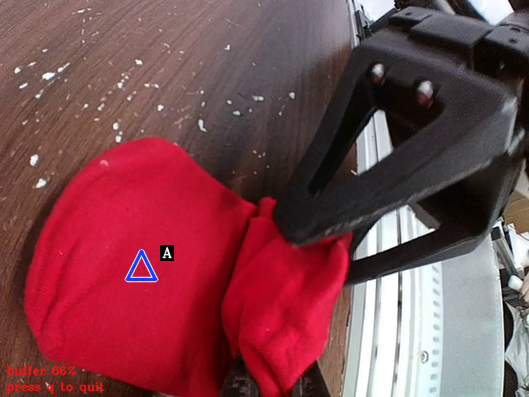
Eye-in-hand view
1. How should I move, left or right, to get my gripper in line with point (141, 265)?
left
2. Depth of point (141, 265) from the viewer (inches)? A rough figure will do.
3 in
